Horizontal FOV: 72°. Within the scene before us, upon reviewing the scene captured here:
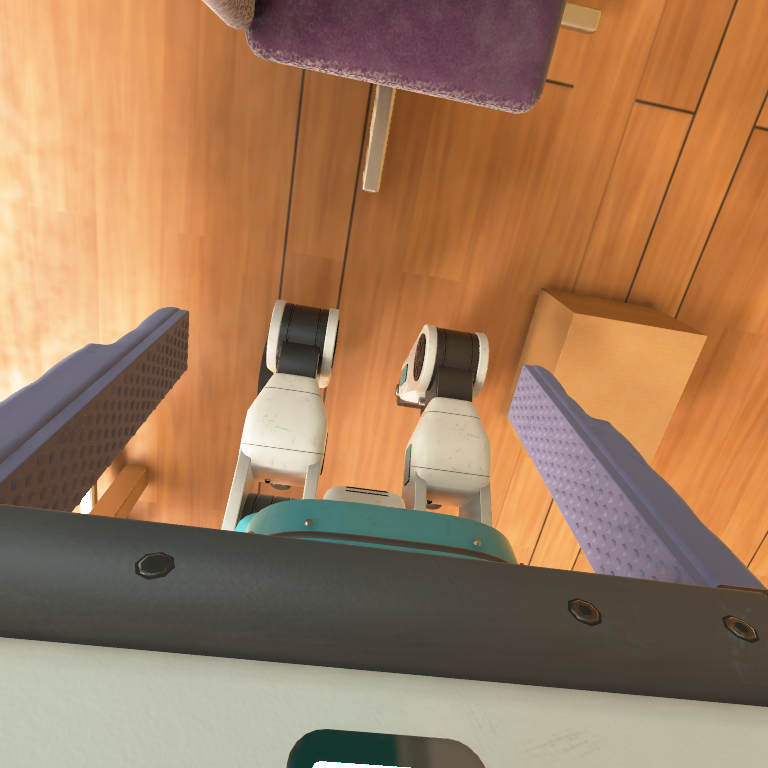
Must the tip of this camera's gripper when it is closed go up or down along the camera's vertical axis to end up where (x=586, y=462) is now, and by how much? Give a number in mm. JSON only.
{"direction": "down", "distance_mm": 29}

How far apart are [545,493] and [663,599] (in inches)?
60.68

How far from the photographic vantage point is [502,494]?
1529 mm

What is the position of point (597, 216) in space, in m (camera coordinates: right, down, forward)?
(0.495, -0.388, 1.228)

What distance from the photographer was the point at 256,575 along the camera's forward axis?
0.228ft

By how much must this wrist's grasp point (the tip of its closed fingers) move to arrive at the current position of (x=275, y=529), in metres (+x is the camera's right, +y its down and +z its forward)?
(-0.085, 0.136, 0.261)

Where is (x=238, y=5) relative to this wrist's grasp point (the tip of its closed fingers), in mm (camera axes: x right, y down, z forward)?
(-145, -396, 357)

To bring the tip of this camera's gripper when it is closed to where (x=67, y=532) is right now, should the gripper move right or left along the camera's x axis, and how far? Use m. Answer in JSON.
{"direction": "left", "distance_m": 0.032}

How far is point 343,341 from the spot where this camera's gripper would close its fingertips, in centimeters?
112.4

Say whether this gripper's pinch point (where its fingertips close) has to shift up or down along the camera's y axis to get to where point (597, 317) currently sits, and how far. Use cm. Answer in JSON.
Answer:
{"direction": "up", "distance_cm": 13.0}

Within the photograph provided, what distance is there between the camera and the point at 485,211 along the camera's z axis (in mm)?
1213

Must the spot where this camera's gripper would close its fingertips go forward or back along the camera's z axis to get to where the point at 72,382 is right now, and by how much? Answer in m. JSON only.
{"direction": "back", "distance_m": 0.079}

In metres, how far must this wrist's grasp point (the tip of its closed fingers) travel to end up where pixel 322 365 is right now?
0.673

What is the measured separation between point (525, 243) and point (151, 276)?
881 mm

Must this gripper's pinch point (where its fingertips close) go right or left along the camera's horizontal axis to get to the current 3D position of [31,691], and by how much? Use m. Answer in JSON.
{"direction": "left", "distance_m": 0.023}

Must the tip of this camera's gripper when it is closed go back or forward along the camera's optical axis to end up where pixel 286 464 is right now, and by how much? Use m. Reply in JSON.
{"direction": "forward", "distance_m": 0.558}

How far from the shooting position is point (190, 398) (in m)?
1.369

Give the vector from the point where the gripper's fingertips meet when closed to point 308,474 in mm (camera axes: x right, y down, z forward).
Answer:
(-98, 137, 554)

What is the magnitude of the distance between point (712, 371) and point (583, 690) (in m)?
1.581

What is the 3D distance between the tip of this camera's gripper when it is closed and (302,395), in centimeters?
61.3
